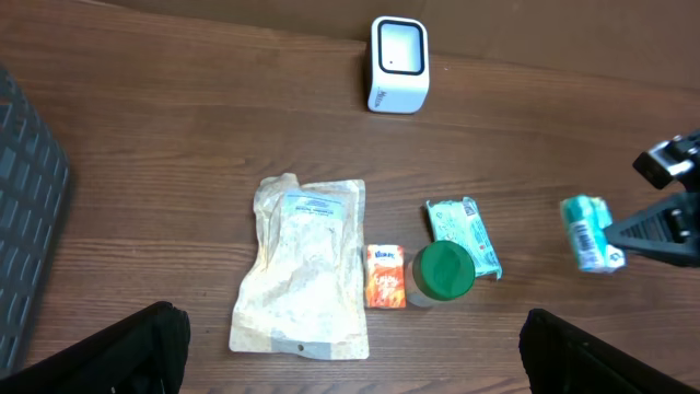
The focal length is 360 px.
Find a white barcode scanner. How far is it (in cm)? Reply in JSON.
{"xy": [397, 74], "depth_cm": 52.2}
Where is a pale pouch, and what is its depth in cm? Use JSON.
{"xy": [298, 310], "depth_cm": 40.4}
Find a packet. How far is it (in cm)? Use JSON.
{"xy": [455, 218], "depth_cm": 49.5}
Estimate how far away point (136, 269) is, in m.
0.411
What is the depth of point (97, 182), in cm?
44.1
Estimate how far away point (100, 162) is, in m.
0.451
